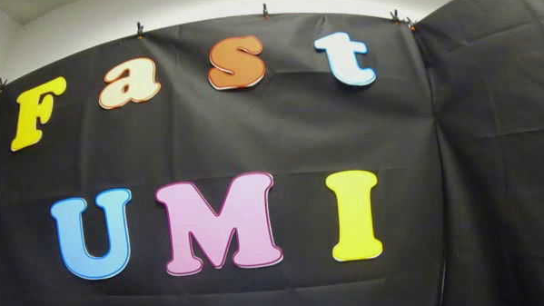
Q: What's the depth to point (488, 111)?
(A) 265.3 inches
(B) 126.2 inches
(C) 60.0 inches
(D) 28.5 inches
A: (D)
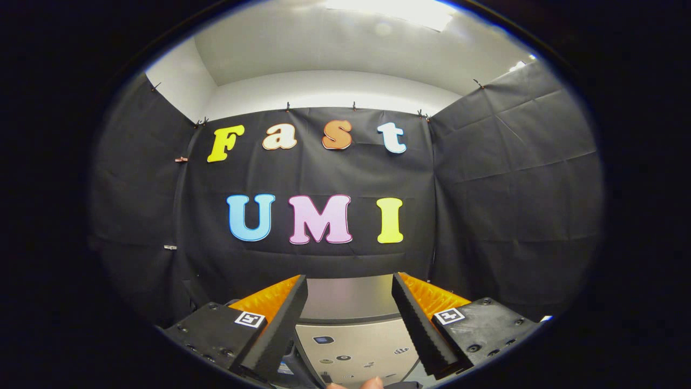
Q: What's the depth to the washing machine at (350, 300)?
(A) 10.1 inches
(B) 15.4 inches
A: (B)
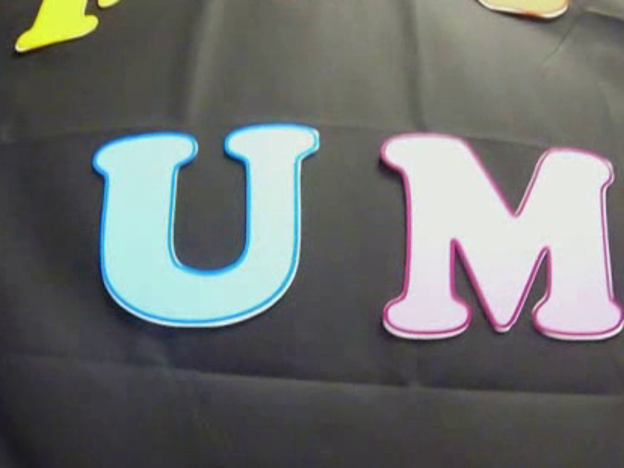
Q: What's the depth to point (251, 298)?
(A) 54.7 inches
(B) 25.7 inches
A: (B)
